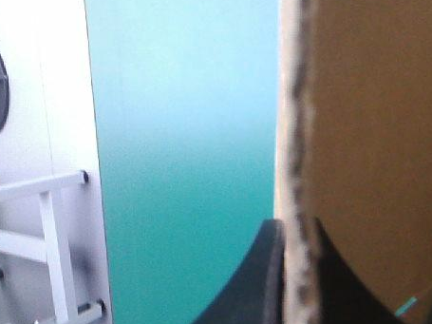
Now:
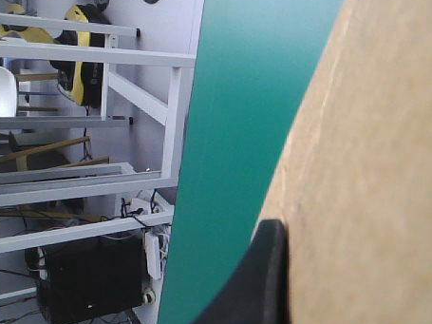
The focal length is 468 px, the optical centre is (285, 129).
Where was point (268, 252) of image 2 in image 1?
on the gripper
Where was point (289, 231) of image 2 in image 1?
on the gripper
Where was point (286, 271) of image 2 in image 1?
on the gripper
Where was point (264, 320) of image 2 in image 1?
on the gripper
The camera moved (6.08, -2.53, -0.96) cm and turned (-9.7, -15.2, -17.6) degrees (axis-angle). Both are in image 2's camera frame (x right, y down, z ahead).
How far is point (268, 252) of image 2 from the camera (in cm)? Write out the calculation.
Same point in image 1: it moves with the camera, so can't triangulate
Depth by eye ≈ 9.6 cm
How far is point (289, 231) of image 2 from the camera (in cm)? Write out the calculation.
Same point in image 1: it moves with the camera, so can't triangulate
Depth by eye ≈ 10.5 cm
